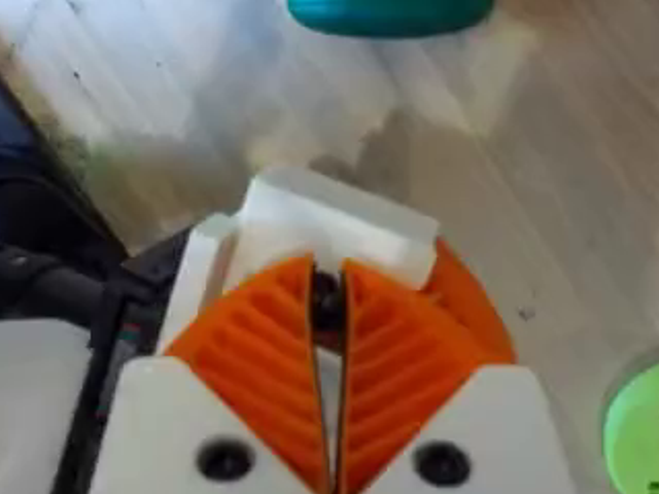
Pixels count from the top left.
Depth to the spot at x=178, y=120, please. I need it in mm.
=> Close to 394 mm.
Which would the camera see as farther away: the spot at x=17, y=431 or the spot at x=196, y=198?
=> That would be the spot at x=196, y=198.
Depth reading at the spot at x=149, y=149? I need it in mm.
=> Estimated at 403 mm.
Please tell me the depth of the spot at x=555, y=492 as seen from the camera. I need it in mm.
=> Somewhere near 111 mm.
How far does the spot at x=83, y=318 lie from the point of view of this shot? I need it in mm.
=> Estimated at 228 mm.
